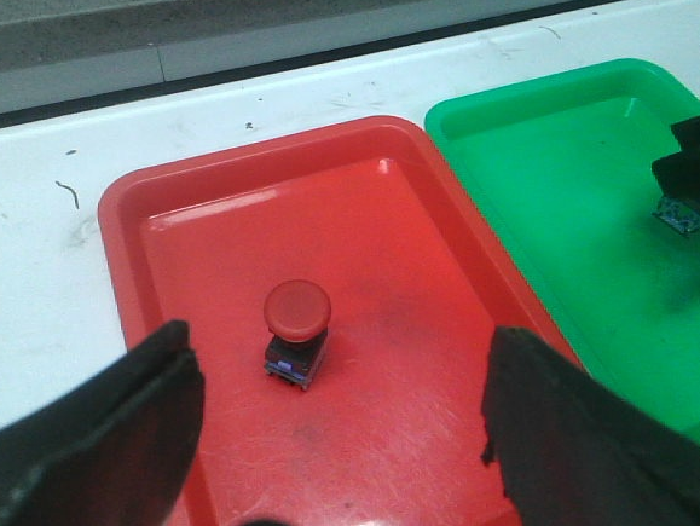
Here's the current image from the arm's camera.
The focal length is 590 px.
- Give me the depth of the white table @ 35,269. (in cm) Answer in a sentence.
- The depth of the white table @ 35,269 is 42.3 centimeters.
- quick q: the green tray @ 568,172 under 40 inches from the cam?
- Yes
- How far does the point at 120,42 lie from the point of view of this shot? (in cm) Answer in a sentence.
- In camera coordinates, the point at 120,42 has a depth of 46.9 centimeters.
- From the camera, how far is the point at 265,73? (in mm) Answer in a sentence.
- The point at 265,73 is at a depth of 572 millimeters.
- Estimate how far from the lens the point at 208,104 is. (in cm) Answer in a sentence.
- The point at 208,104 is at a depth of 52.9 centimeters.
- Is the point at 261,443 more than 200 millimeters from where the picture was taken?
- Yes
